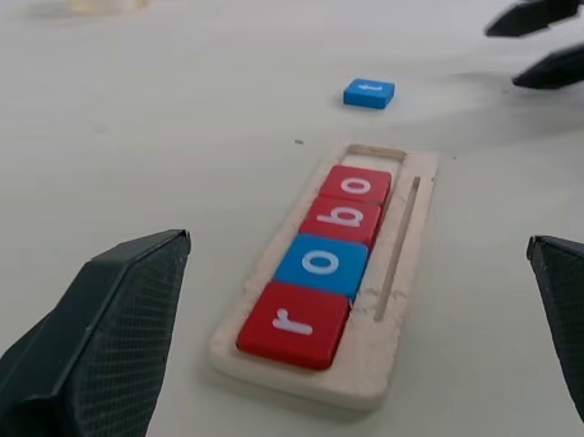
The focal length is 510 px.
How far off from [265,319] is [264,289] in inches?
0.60

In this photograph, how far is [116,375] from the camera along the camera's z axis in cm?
7.0

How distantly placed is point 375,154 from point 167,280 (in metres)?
0.22

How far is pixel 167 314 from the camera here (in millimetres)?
92

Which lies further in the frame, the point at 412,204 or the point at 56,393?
the point at 412,204

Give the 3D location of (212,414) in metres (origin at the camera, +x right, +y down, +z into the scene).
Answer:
(-0.026, 0.065, 0.167)

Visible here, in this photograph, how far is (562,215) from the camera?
0.828 feet

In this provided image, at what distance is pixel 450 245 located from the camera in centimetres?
23.7

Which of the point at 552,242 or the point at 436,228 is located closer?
the point at 552,242

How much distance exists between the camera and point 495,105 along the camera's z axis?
36.6cm

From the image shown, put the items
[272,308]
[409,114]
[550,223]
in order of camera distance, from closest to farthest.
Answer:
[272,308]
[550,223]
[409,114]

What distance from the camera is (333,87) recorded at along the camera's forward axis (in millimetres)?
405

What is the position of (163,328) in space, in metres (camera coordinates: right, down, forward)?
(-0.023, 0.019, 0.090)

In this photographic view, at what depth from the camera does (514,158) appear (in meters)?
0.30

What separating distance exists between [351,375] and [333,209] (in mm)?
89

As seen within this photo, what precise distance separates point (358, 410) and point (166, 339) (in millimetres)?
95

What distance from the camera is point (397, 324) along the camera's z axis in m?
0.18

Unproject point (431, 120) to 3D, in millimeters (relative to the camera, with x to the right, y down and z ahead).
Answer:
(99, -70, 351)

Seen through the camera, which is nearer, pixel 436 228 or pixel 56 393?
pixel 56 393

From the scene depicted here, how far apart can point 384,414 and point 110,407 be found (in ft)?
0.38

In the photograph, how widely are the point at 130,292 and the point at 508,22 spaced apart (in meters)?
0.42

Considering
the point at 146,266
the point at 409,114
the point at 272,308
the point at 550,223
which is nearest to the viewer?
the point at 146,266

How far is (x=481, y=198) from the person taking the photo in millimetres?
268
